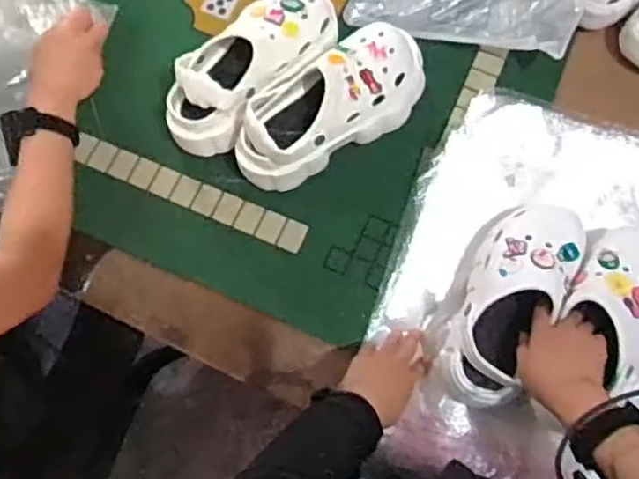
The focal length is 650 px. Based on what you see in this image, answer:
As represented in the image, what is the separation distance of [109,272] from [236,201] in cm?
17.5

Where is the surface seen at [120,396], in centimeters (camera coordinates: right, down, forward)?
(-30.7, 24.3, 102.5)

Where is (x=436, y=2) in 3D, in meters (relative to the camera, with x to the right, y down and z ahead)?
(0.155, -0.314, 0.848)

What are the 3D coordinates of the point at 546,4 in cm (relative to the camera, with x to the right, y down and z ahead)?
(29.0, -30.0, 81.1)

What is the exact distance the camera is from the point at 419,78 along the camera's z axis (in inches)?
32.11

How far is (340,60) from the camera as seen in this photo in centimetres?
77.2

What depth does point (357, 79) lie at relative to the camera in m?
0.773

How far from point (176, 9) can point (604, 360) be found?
2.310ft

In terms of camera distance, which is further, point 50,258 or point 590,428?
point 50,258

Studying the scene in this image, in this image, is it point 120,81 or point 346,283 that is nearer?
point 346,283

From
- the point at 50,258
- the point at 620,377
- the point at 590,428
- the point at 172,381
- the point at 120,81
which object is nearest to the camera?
the point at 590,428

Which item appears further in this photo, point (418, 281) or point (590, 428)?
point (418, 281)

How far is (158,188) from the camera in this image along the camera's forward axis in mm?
841

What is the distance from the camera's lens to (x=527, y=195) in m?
0.771

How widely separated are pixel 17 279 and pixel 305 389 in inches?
13.46

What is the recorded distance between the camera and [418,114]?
0.848 m

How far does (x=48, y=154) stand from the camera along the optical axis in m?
0.768

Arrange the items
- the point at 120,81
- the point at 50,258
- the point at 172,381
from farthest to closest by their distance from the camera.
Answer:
the point at 172,381 → the point at 120,81 → the point at 50,258

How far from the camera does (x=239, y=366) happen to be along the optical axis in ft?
2.576

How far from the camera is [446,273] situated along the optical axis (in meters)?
0.781

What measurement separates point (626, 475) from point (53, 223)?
0.637m

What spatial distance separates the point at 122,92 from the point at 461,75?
0.448 meters

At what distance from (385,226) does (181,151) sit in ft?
0.930
